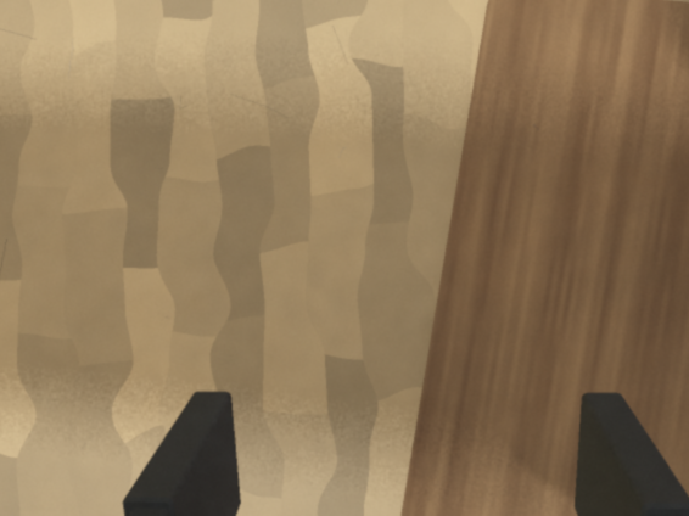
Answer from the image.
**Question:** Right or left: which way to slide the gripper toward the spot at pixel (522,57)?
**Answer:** With the gripper as reference, the spot at pixel (522,57) sits to the right.

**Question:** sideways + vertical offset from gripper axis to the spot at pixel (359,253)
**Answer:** The in-plane displacement between the gripper axis and the spot at pixel (359,253) amounts to 1.5 cm to the left and 1.3 cm up.

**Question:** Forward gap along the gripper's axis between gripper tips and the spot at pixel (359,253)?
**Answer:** The spot at pixel (359,253) lies ahead of the gripper tips, along the gripper axis, by 8.9 cm.

